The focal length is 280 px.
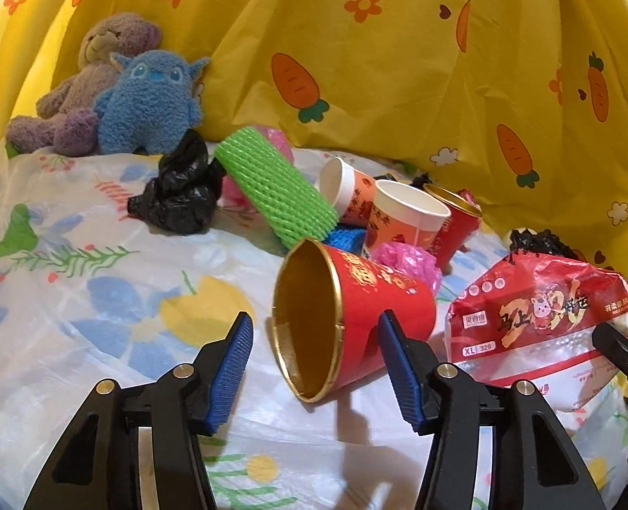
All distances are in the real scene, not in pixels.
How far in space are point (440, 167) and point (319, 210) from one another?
0.459 m

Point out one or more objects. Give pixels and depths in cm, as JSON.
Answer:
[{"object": "red wrapper", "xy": [540, 319], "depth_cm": 11.5}, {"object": "fallen red cup", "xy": [347, 315], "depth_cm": 11.1}, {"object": "bench", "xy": [89, 306], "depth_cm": 13.3}, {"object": "carrot curtain", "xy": [411, 71], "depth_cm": 41.9}]

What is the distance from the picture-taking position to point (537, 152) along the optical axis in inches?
18.59

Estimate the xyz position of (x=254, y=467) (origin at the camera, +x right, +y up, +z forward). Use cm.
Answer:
(-2.6, -9.3, 9.4)

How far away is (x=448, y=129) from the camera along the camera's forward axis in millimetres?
488

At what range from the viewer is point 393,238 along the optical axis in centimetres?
22.8

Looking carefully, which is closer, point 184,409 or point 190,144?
point 184,409

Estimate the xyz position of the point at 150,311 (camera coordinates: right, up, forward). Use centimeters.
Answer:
(-10.2, -3.6, 15.2)

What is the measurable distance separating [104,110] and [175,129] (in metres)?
0.136

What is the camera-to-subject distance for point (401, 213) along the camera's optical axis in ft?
0.706

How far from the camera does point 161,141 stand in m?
0.379

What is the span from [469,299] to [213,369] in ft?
0.496

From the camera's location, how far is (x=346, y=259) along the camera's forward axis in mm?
130

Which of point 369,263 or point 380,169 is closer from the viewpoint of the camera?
point 369,263

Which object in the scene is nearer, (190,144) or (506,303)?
(506,303)

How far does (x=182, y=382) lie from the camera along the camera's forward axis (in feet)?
0.227

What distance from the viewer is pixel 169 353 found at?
0.435 ft

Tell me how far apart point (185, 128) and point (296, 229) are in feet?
1.076
